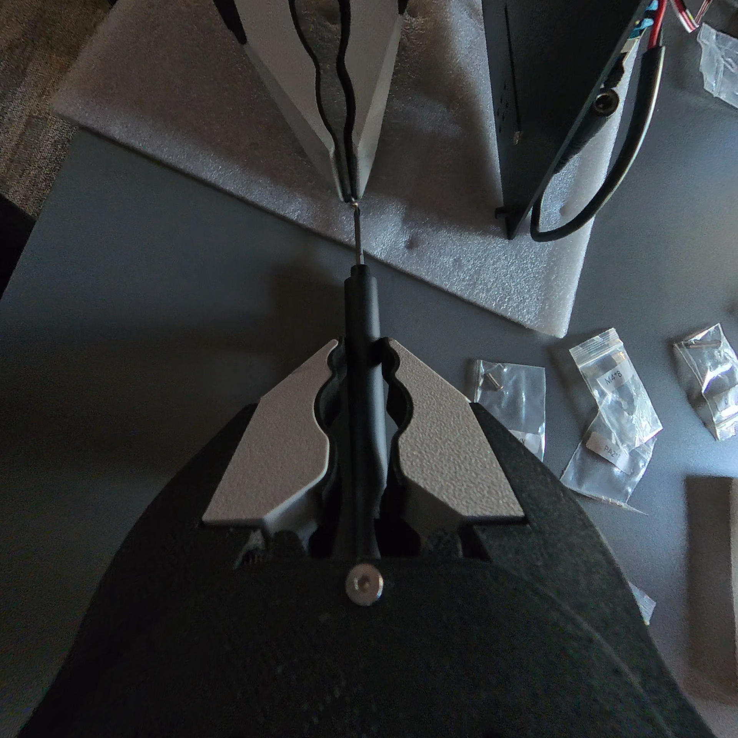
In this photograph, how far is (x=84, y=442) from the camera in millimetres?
131

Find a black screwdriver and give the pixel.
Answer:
[361, 399]

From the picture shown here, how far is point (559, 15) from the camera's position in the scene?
101mm

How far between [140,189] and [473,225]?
6.74 inches

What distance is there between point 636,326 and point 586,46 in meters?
0.156

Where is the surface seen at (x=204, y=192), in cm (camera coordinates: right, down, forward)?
(-8.2, -8.8, 15.4)

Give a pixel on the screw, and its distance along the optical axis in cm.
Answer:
(354,203), 15.8 cm

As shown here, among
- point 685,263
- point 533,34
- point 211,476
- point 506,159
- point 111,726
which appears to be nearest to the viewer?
point 111,726

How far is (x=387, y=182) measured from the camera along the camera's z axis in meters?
0.169

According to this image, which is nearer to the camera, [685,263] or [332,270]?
[332,270]

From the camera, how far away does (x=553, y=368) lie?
17.4 cm

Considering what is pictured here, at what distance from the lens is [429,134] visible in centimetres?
17.7

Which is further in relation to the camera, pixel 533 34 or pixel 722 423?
pixel 722 423

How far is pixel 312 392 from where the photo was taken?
10.0 cm

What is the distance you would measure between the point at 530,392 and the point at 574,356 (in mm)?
34

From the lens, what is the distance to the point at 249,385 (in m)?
0.145

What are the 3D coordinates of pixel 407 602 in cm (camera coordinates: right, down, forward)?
(0.6, 3.6, 4.8)

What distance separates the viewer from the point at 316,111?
4.98 inches

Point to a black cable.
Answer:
(615, 180)

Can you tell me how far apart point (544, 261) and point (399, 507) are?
0.557ft
